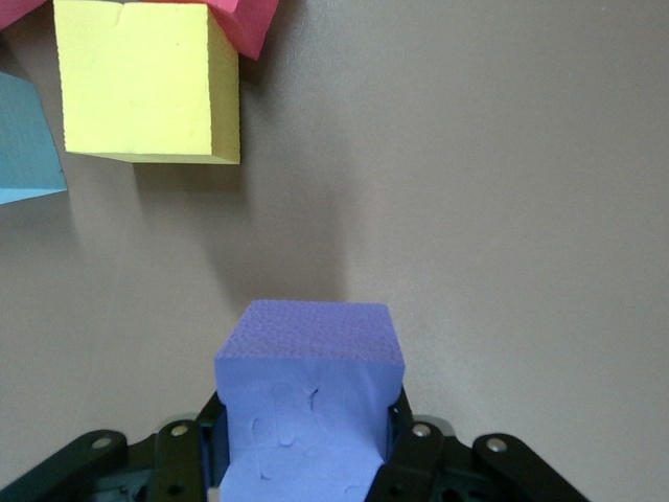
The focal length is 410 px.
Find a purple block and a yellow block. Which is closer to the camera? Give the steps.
Purple block: at (309, 371), depth ≈ 12.5 cm
Yellow block: at (150, 70), depth ≈ 16.7 cm
Compare the depths: 12.5 < 16.7
Closer to the camera: purple block
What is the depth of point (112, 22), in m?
0.164
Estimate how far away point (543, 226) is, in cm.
24.2
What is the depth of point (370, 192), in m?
0.237
